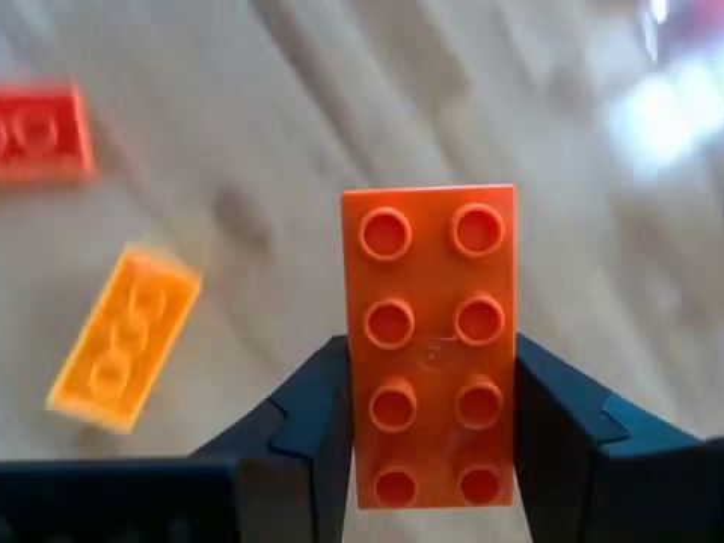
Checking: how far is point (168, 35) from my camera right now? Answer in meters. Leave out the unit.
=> 0.221
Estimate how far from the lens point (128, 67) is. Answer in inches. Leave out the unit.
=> 8.5
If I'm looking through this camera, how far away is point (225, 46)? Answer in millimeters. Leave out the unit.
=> 229
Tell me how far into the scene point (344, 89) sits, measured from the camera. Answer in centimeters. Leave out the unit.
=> 24.8
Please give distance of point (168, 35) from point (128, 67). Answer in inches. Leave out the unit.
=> 0.9
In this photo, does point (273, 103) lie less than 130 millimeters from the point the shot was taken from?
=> Nope
